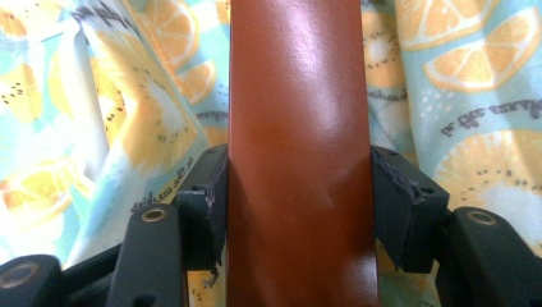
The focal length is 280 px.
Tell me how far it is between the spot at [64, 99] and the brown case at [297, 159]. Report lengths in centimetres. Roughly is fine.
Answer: About 12cm apart.
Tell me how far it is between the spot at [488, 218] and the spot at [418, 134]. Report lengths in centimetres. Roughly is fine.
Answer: About 5cm apart.
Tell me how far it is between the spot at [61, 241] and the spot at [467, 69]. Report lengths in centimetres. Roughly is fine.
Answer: About 18cm apart.
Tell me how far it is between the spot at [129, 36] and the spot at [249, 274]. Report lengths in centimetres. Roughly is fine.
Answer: About 8cm apart.
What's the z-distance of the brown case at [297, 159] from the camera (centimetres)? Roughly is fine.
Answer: I'd estimate 9cm.
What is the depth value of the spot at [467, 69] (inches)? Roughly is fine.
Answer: Depth: 4in.
